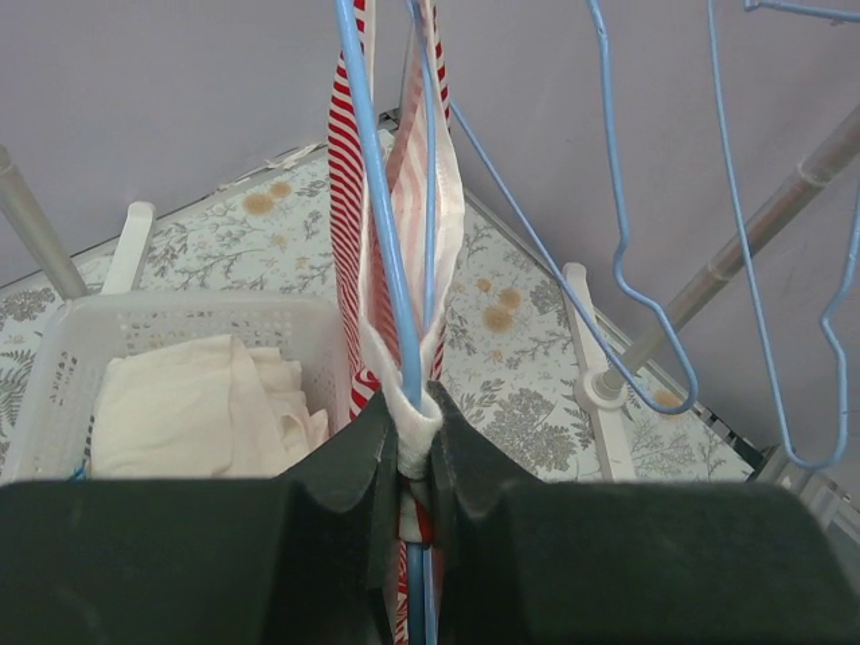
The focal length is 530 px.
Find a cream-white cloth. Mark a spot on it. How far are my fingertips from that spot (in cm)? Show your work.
Where the fingertips would meet: pixel (414, 391), depth ≈ 14.9 cm
Cream-white cloth: pixel (212, 406), depth ≈ 49.7 cm
Ahead = object depth − fingertip depth = 49.7 − 14.9 = 34.8 cm
Right of the fingertips ≈ -19.4 cm
Down from the fingertips ≈ 5.7 cm
Straight-line distance = √(ahead² + right² + down²) = √(34.8² + (-19.4)² + 5.7²) = 40.2 cm
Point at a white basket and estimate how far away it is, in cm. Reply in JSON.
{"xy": [94, 329], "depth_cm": 49.3}
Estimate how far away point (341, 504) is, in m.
0.064
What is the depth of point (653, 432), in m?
0.640
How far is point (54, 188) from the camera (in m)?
0.568
